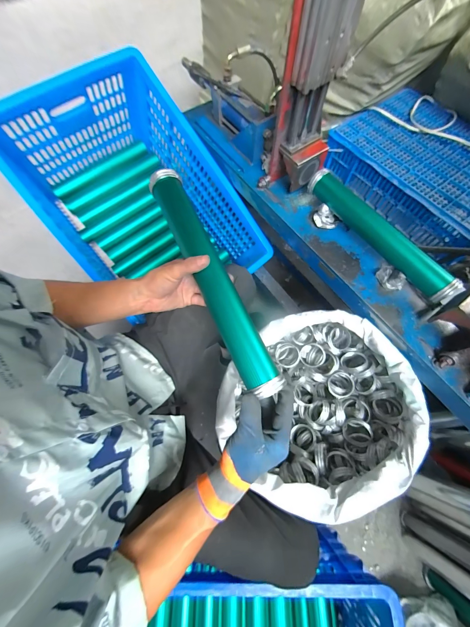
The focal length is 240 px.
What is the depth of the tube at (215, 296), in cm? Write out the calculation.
Opposite edges: (154, 172), (271, 396)
Actual size ≈ 38.1 cm
Size in pixels = √((271 − 154)² + (396 − 172)²) = 253 px
Depth = focal length × actual size / size in pixels = 240 × 38.1 / 253 = 36.1 cm
